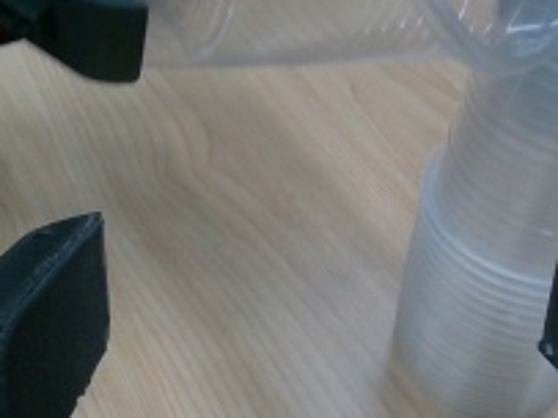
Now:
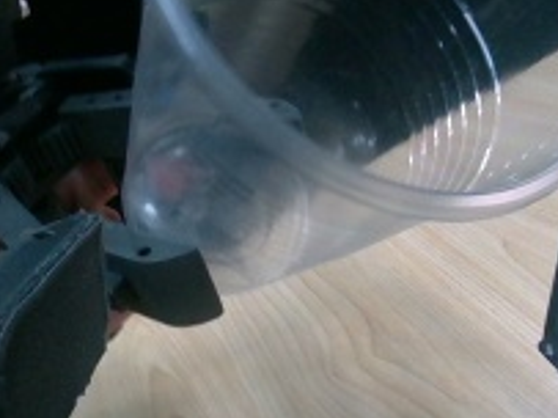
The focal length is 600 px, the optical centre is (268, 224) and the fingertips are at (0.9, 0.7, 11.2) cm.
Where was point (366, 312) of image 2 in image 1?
[208, 123]
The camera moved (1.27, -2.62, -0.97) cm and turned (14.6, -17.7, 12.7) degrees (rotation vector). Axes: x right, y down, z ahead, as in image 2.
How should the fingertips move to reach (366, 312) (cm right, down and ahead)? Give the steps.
In image 1: (208, 123)
Lens distortion: small
Corrected for the turn = (208, 123) rotated by (-14.6, 17.7, -12.7) degrees = (391, 271)
Disparity in y = 271 - 312 = -41 px
Pixels from centre = 271 - 224 = 47 px
Depth = (focal length × move down - pixels from centre × move ahead) / disparity = (600 × (-2.62) - 47 × (-0.97)) / (-41) = (-1572 - (-45.59)) / (-41) = -1526.41 / (-41) = 37.2 cm
Right of the camera = (x - centre x) × depth / focal length = (366 - 268) × 37.2 / 600 = 6.1 cm
Down from the camera = (y - centre y) × depth / focal length = (312 - 224) × 37.2 / 600 = 5.5 cm
Offset = (right, down, depth) - fingertips = (6.1, 5.5, 37.2) - (0.9, 0.7, 11.2) = (5.2, 4.8, 26.0) cm
Would closing now pinch that exact spot? no
